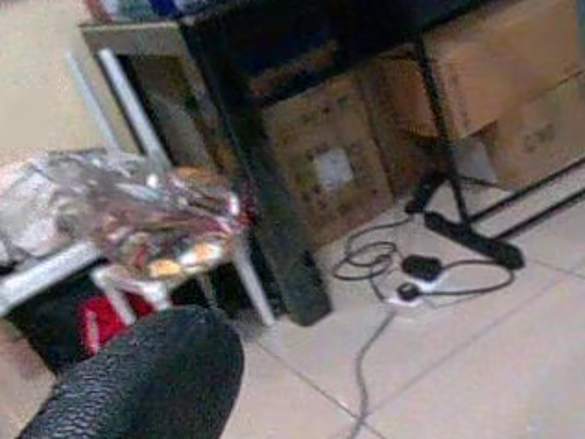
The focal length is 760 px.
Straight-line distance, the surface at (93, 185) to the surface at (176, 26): 36cm.
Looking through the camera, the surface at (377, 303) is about 163cm away.
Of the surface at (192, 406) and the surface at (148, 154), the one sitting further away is the surface at (148, 154).
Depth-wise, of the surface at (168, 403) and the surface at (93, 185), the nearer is the surface at (168, 403).
